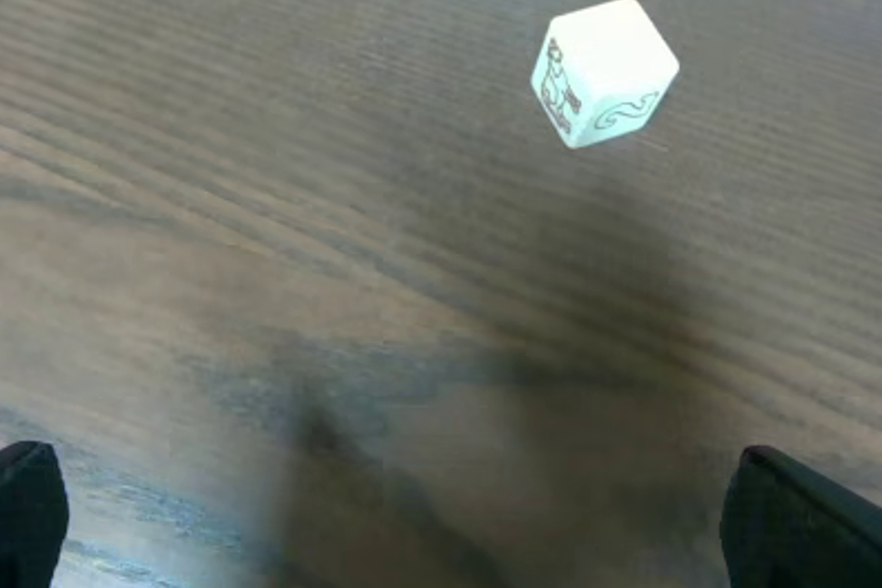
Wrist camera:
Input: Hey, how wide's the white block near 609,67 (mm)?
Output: 40 mm
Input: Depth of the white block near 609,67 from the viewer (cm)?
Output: 20.8 cm
